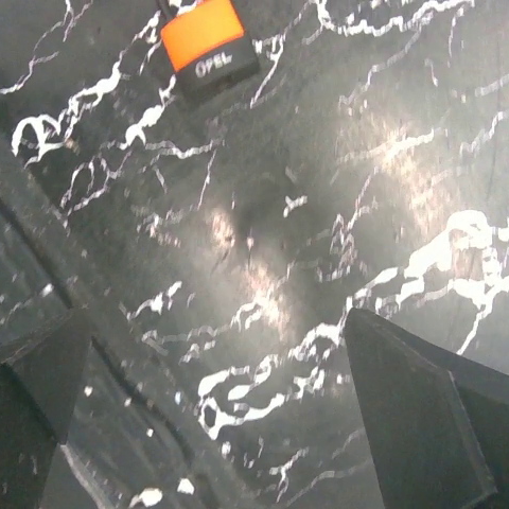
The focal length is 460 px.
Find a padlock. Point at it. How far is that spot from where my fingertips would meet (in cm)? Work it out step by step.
Where the fingertips would meet: pixel (217, 318), depth ≈ 14.9 cm
Padlock: pixel (208, 45), depth ≈ 24.3 cm
Ahead = object depth - fingertip depth = 24.3 - 14.9 = 9.4 cm
Right of the fingertips ≈ -0.6 cm
Down from the fingertips ≈ -13.3 cm
Distance = √(ahead² + right² + down²) = √(9.4² + (-0.6)² + (-13.3)²) = 16.3 cm
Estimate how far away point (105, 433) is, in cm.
33.1
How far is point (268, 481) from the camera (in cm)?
31.1
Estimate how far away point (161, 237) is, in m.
0.293
